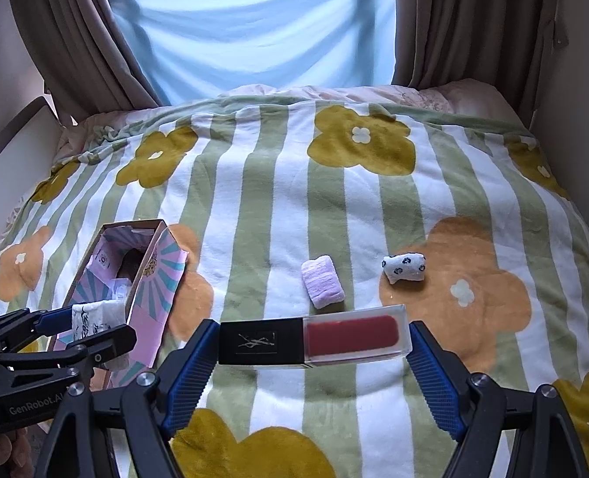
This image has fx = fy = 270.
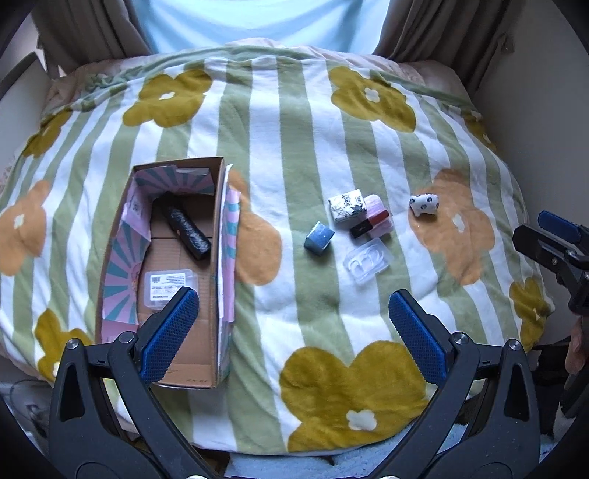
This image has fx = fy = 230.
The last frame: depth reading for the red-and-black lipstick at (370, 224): 41 cm
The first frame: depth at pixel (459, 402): 6 cm
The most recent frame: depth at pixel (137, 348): 6 cm
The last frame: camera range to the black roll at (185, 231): 36 cm
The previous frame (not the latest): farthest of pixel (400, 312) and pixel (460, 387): pixel (400, 312)
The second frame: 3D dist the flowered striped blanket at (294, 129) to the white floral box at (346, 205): 21 cm
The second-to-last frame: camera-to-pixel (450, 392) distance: 6 cm
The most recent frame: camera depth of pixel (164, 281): 31 cm
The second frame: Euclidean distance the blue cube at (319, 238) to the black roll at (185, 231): 23 cm
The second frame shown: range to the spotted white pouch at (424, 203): 44 cm
